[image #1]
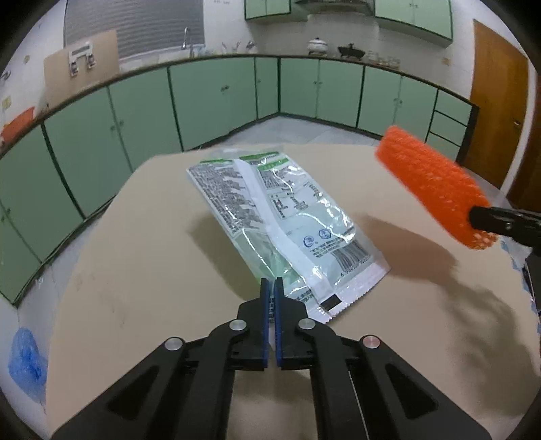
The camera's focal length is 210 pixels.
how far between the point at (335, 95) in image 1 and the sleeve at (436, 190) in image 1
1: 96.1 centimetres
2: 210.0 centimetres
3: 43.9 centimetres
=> 2
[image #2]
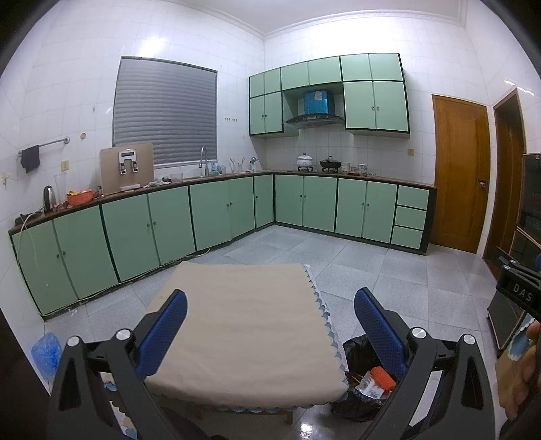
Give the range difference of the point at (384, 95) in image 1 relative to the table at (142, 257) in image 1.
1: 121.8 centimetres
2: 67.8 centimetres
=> 1
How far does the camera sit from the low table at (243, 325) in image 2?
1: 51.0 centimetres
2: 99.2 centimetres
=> 1
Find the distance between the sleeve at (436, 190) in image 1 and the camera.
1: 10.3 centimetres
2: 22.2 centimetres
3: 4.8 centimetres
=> 1
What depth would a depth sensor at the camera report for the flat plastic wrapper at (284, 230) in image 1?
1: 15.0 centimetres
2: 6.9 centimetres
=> 1
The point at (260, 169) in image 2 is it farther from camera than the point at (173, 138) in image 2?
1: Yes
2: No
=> 1
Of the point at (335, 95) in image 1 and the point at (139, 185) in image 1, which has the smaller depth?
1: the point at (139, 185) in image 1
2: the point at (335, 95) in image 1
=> 1
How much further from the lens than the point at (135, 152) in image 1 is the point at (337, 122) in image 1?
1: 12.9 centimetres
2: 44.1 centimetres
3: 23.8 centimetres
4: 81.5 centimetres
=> 4
